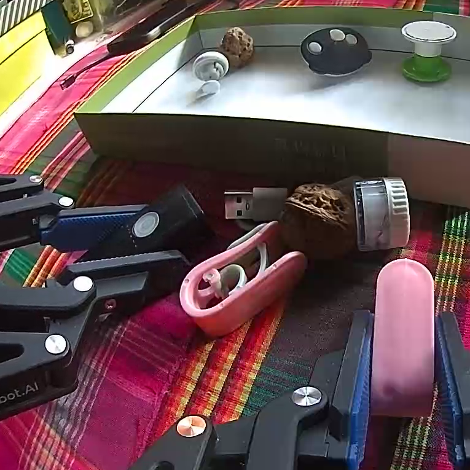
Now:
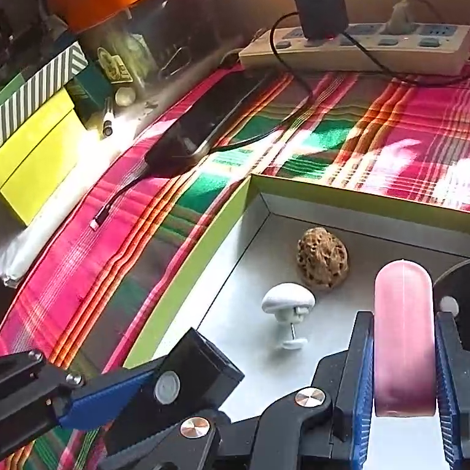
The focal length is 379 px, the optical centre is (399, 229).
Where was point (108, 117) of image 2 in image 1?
[70, 42]
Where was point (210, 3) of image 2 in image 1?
out of view
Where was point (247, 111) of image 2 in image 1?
[188, 17]
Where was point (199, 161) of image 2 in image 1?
[151, 43]
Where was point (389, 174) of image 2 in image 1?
hidden
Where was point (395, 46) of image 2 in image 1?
out of view
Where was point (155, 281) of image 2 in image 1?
hidden
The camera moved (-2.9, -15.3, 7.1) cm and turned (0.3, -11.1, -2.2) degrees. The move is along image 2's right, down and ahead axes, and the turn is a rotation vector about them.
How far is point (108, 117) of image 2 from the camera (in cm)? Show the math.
Match in image 1: (70, 42)
Lens distortion: too large to triangulate
Estimated depth ≈ 38.4 cm
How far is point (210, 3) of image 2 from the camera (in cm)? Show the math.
Match in image 1: out of view, so can't triangulate
Estimated depth ≈ 44.1 cm
